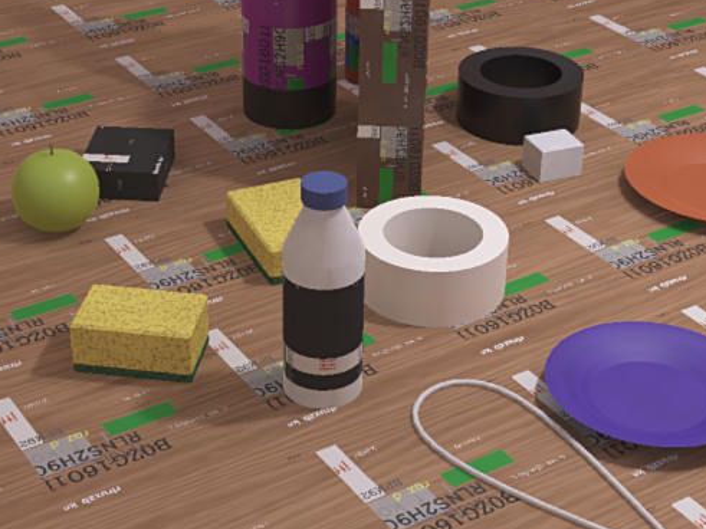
- If you measured from the camera, would the plate at (653, 384) or the box at (131, 161) be closer? Answer in JSON.
- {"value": "plate"}
- What is the depth value of the spot at (84, 339) (m)? Answer in JSON.
- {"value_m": 1.06}
- distance the plate at (653, 384) and the box at (131, 161)
I need it in m. Answer in JSON.
- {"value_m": 0.48}
- What's the range from the camera to the spot at (606, 227) (m)? Answer in JSON.
- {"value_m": 1.26}
- Which would the camera see as farther away: the spot at (603, 72) or the spot at (225, 329)? Answer in JSON.
- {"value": "spot at (603, 72)"}
